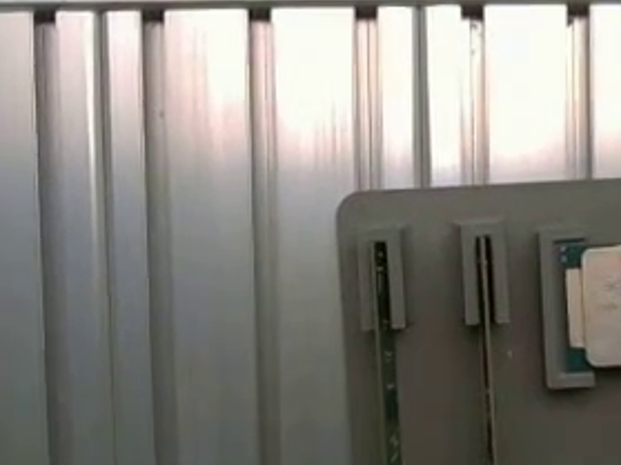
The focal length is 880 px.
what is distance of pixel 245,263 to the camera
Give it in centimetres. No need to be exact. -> The camera is 34 cm from pixel 245,263.
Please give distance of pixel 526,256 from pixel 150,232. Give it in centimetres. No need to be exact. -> Around 14 cm, point to point.
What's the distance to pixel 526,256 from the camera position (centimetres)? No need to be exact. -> Estimated at 31 cm.
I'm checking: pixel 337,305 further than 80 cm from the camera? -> no
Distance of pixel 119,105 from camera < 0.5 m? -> yes
